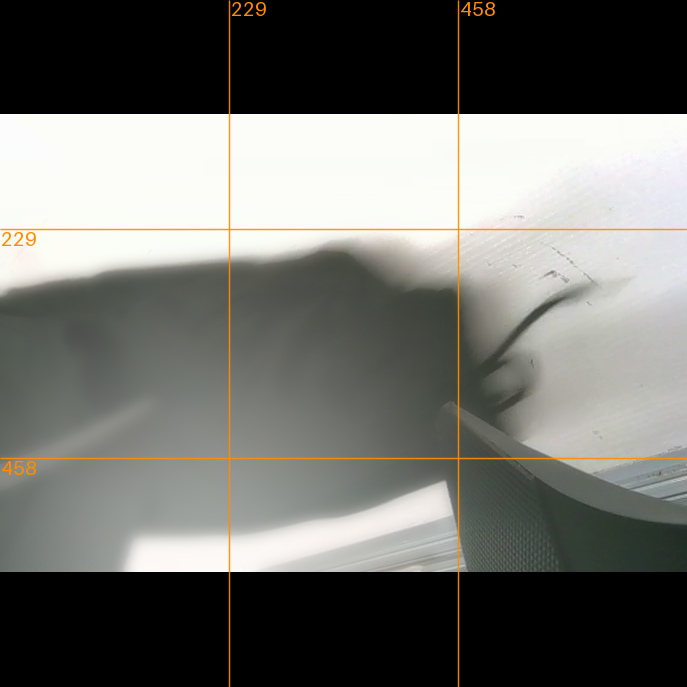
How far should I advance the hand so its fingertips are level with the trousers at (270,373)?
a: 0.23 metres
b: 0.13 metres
b
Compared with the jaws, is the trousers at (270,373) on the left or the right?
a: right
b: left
b
